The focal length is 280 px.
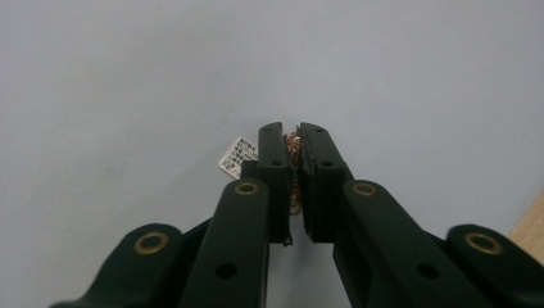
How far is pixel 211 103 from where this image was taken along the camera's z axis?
0.119 meters

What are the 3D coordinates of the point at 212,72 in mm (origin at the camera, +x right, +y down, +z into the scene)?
(-26, -36, 122)

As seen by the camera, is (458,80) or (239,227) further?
(458,80)

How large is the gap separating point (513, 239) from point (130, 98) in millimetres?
168

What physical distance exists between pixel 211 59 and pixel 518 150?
14.2 cm

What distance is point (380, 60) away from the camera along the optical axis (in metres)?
0.129

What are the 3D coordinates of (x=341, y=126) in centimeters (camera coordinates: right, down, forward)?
(3.0, -1.2, 12.0)

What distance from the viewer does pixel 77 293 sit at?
0.098m

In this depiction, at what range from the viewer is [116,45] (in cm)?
12.3

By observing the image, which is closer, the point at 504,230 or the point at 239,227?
the point at 239,227

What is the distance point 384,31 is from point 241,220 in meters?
0.118

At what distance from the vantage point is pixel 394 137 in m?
0.120

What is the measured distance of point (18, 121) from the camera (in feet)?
0.367

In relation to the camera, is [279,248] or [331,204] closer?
[331,204]

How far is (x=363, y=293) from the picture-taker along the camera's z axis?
0.065m

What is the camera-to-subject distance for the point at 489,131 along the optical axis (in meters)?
0.123

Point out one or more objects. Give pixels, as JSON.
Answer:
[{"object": "thin coppery chain", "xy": [295, 162]}, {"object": "small white printed tag", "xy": [238, 157]}]

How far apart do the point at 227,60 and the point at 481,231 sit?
109 millimetres
